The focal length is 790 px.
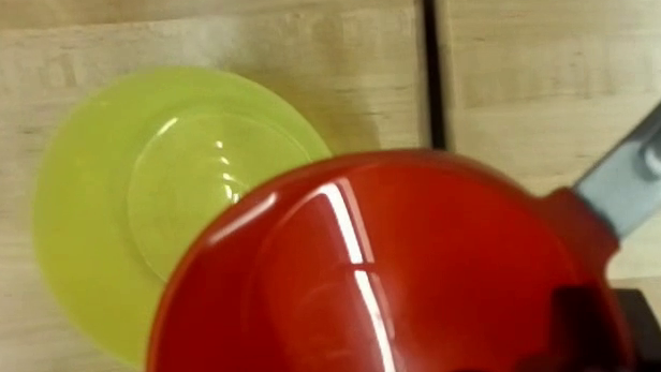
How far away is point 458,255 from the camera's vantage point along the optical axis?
0.560 ft

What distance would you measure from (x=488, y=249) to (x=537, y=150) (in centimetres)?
17.4

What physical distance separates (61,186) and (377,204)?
190 mm

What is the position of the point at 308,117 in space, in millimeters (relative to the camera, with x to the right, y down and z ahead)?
(-8, -29, 343)

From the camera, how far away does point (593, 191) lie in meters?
0.154

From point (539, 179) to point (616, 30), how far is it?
0.069m

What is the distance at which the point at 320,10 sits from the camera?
1.106 feet

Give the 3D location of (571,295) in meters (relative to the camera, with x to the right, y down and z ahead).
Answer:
(0.049, 0.022, 0.153)

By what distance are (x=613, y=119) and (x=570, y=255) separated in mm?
194

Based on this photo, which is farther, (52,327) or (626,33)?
(52,327)

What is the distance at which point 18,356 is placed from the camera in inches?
14.81

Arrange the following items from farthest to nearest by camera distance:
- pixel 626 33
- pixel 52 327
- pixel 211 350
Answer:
pixel 52 327, pixel 626 33, pixel 211 350

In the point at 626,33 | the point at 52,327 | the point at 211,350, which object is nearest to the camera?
the point at 211,350

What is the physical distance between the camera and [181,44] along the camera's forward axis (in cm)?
34.7

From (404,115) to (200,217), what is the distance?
3.88 inches

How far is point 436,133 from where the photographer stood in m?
0.345

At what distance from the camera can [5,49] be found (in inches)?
14.09

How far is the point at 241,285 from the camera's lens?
17.6 centimetres

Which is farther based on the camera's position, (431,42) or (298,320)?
(431,42)

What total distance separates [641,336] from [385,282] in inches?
2.38

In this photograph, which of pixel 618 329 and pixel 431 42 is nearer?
pixel 618 329

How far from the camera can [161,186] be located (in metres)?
0.354

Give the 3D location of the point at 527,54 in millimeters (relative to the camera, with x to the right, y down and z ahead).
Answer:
(82, -55, 327)
